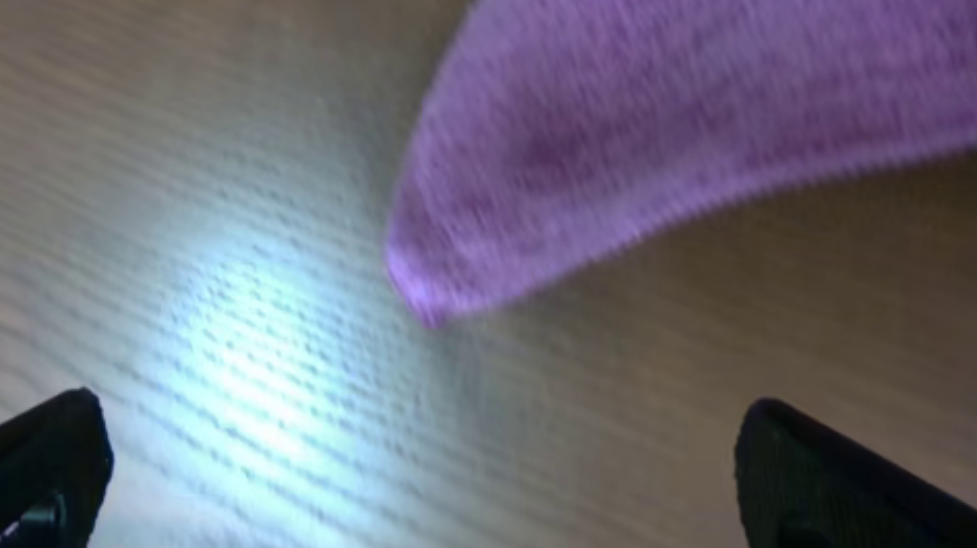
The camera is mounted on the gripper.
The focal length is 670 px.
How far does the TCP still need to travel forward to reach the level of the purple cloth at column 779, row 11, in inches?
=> 2.4 inches
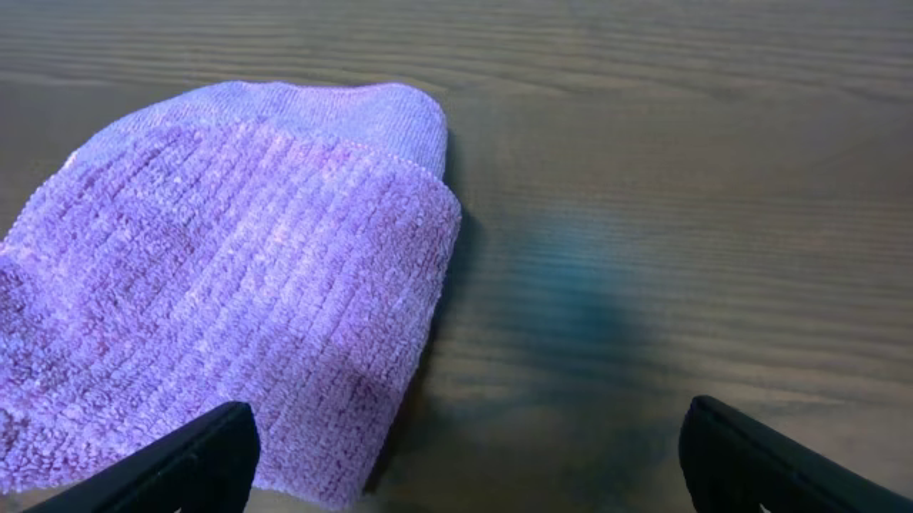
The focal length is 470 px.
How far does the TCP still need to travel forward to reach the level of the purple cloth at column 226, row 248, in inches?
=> 2.9 inches
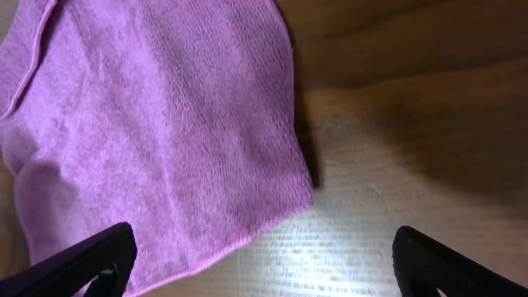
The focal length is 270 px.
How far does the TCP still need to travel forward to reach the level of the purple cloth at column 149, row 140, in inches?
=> 3.9 inches
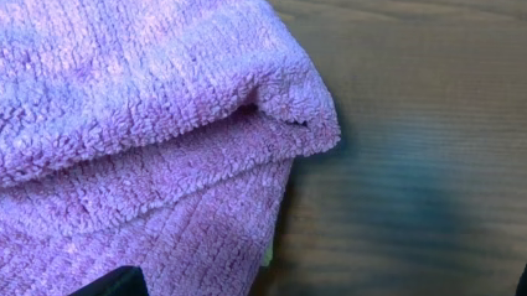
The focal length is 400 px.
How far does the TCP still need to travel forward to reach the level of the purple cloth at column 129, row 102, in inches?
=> 2.6 inches
